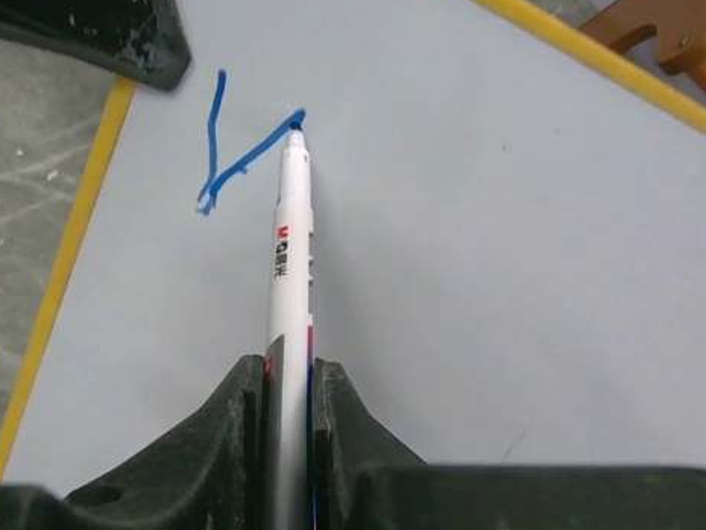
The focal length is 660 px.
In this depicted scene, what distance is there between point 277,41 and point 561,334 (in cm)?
14.5

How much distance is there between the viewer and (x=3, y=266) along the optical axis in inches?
12.70

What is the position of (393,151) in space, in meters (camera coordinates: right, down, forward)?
(0.011, -0.032, 0.190)

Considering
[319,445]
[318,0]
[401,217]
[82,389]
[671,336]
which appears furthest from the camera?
[671,336]

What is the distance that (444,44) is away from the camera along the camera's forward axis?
17.6cm

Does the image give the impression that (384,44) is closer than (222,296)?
Yes

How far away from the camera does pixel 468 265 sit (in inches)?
8.57

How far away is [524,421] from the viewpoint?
268 millimetres

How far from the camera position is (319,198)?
0.20 meters

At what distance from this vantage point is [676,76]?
0.38 m

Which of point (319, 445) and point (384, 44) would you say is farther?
point (384, 44)

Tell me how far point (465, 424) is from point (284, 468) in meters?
0.16

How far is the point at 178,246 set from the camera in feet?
0.65

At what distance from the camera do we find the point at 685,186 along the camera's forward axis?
211 mm

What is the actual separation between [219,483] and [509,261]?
15.1 centimetres

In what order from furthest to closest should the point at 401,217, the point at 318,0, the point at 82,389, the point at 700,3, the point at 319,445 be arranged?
the point at 700,3 > the point at 82,389 > the point at 401,217 > the point at 318,0 > the point at 319,445

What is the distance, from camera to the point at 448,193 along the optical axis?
20.1 cm

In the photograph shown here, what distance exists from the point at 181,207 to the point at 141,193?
0.47 inches

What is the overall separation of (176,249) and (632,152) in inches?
5.49

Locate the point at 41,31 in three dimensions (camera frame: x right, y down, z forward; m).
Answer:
(-0.072, -0.054, 0.150)

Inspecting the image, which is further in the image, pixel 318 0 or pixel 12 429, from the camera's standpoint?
pixel 12 429

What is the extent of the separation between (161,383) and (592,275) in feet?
0.50

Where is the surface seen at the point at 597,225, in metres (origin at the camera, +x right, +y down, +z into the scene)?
(0.078, -0.012, 0.216)
